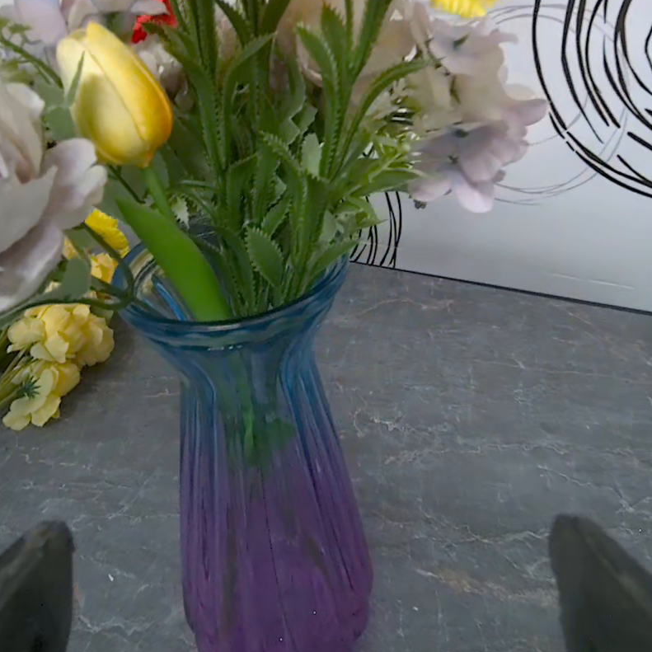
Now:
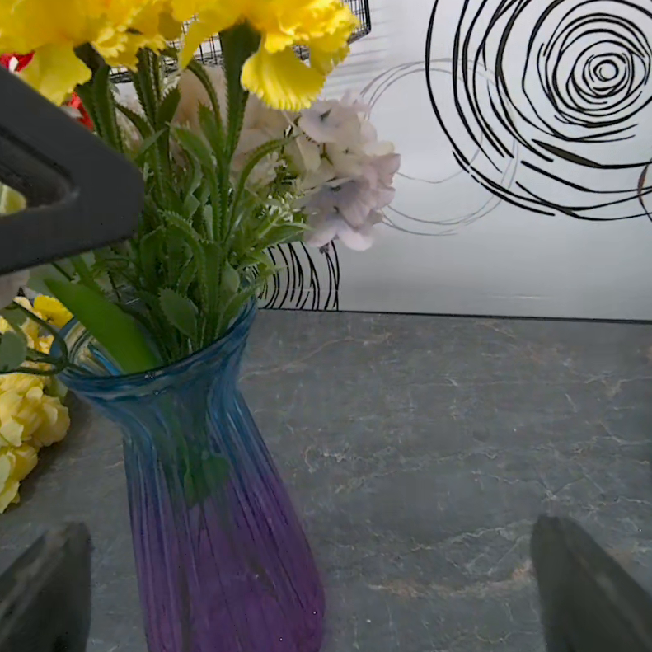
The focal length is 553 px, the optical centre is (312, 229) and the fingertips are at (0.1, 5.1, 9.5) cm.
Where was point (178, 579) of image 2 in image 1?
[225, 533]
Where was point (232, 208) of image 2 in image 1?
[345, 141]
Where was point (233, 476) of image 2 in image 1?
[297, 444]
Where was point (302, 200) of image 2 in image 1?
[421, 143]
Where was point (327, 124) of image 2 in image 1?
[463, 53]
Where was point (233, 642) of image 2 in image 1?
[275, 607]
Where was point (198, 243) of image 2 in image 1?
[302, 178]
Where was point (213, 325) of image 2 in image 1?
[299, 279]
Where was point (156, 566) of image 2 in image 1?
[202, 517]
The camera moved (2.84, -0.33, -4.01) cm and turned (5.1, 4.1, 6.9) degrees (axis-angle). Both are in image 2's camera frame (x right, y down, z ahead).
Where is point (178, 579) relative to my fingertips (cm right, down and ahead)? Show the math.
Match in image 1: (225, 533)
Lens distortion: small, but non-square pixels can throw off triangulation
Estimated depth ≈ 28.3 cm
Right of the camera ≈ -6.8 cm
Down from the camera ≈ 16.7 cm
From the fingertips = (right, down, depth) − fingertips = (-6.8, 16.7, 28.3) − (0.1, 5.1, 9.5) = (-6.9, 11.6, 18.8) cm
Between the fingers? no
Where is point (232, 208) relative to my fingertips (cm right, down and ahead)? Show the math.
Match in image 1: (345, 141)
Lens distortion: small
With the camera's turn undone = (345, 141) rotated by (-5.1, -4.1, -6.9) degrees = (298, 190)
Disparity in x = 298 − 232 = 66 px
Pixels from centre = 298 − 312 = -14 px
Depth = (focal length × move right − pixels from centre × move ahead) / disparity = (553 × 2.84 − (-14) × (-4.01)) / 66 = (1570.52 − 56.14) / 66 = 1514.38 / 66 = 22.9 cm
Right of the camera = (x − centre x) × depth / focal length = (232 − 312) × 22.9 / 553 = -3.3 cm
Down from the camera = (y − centre y) × depth / focal length = (208 − 229) × 22.9 / 553 = -0.9 cm
From the fingertips = (right, down, depth) − fingertips = (-3.3, -0.9, 22.9) − (0.1, 5.1, 9.5) = (-3.4, -6.0, 13.4) cm
Between the fingers? no
